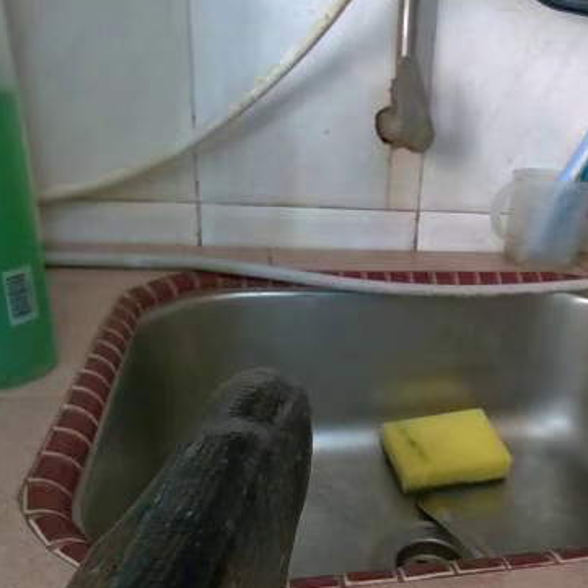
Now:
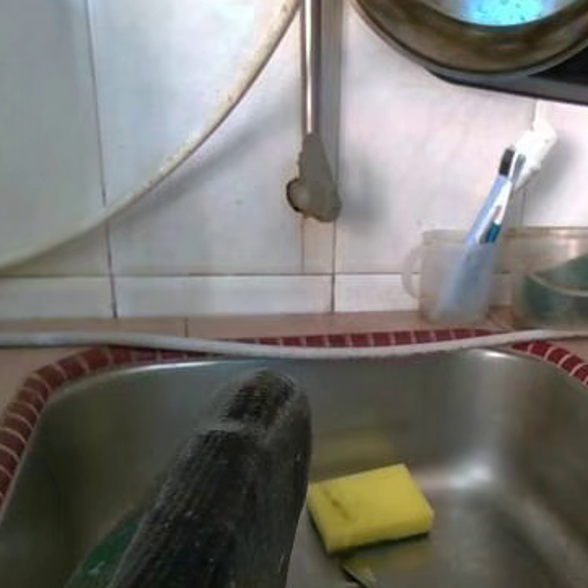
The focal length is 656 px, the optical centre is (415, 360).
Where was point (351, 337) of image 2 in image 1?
[435, 275]
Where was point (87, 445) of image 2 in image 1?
[175, 367]
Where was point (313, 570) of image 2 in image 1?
[389, 508]
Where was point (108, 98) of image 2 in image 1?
[202, 17]
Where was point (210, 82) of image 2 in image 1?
[305, 1]
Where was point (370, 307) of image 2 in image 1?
[454, 246]
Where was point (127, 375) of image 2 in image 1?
[214, 300]
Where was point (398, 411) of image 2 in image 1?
[479, 353]
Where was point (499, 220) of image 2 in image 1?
out of view
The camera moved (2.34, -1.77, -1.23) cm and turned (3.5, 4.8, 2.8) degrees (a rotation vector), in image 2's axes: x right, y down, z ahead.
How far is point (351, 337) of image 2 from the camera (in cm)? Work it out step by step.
Match in image 1: (435, 275)
Lens distortion: small
With the camera's turn undone = (435, 275) rotated by (-3.5, -4.8, -2.8) degrees = (377, 316)
Shift in x = 377 - 351 = 26 px
Pixels from centre = 377 - 415 = -38 px
Depth = (focal length × move right - pixels from centre × move ahead) / shift = (656 × 2.34 - (-38) × (-1.23)) / 26 = (1535.04 - 46.74) / 26 = 1488.3 / 26 = 57.2 cm
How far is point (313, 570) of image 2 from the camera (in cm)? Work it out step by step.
Match in image 1: (389, 508)
Lens distortion: small
With the camera's turn undone = (389, 508) rotated by (-3.5, -4.8, -2.8) degrees = (341, 554)
Shift in x = 341 - 313 = 28 px
Pixels from centre = 341 - 415 = -74 px
Depth = (focal length × move right - pixels from centre × move ahead) / shift = (656 × 2.34 - (-74) × (-1.23)) / 28 = (1535.04 - 91.02) / 28 = 1444.02 / 28 = 51.6 cm
